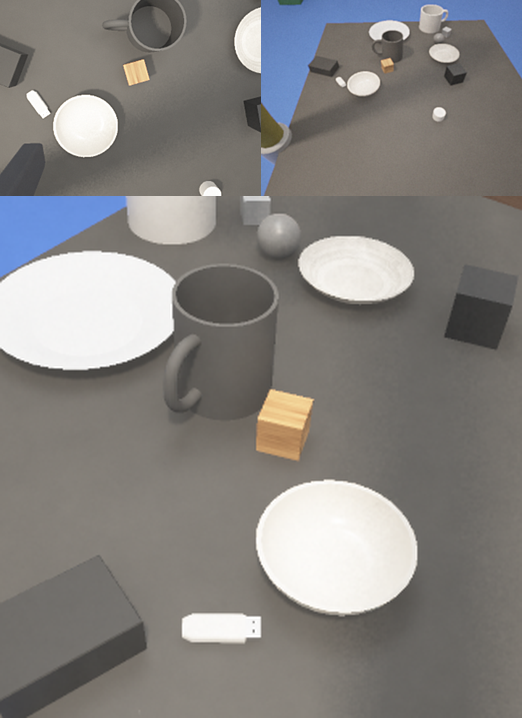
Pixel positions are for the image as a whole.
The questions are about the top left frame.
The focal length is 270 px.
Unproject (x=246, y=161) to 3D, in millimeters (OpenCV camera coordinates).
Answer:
(211, 116, 483)

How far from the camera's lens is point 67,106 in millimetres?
434

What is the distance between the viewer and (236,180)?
48.7 cm

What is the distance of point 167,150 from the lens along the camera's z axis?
0.472 metres

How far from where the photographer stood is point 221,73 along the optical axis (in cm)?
45.7

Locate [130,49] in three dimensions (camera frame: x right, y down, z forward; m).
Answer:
(0.000, -0.080, 0.443)

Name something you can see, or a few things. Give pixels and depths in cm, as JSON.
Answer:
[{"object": "mug", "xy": [153, 22], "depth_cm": 43.4}, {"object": "plug", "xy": [37, 103], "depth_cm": 44.1}, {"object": "cylinder", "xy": [210, 192], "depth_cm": 46.1}, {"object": "bowl", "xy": [85, 125], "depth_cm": 45.4}, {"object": "cube", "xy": [136, 72], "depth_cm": 41.6}]

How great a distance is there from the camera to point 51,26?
43.1cm

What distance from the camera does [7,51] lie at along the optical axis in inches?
15.83

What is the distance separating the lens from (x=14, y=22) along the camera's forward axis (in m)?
0.428

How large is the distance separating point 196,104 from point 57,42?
0.834ft

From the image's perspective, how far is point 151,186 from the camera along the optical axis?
48.0 cm
